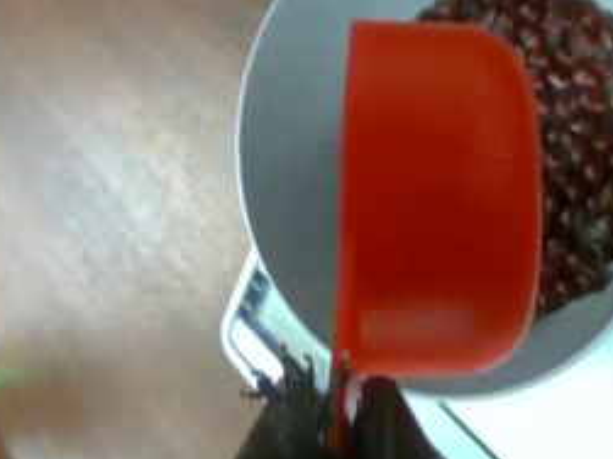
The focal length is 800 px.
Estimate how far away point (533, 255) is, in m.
0.108
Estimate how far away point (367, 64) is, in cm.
11.2
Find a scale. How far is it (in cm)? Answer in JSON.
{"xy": [555, 450], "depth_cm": 22.7}
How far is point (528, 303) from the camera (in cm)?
10.9
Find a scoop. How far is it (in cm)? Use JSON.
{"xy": [440, 147], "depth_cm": 10.7}
